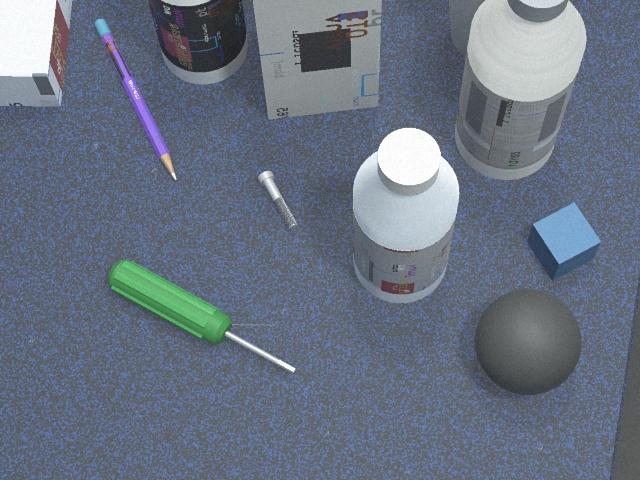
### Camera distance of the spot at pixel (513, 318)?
Somewhere near 69.7 centimetres.

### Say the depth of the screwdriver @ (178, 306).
I'd estimate 74.1 centimetres.

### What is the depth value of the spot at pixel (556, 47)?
Estimated at 66.6 centimetres.

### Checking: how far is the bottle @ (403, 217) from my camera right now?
66.0 centimetres or so.

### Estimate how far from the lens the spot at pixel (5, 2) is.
It's 79.3 centimetres away.

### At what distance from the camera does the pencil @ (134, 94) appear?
That's 80.5 centimetres.

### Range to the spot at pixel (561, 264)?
74.0 centimetres, roughly.

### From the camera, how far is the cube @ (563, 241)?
I'd estimate 74.1 centimetres.

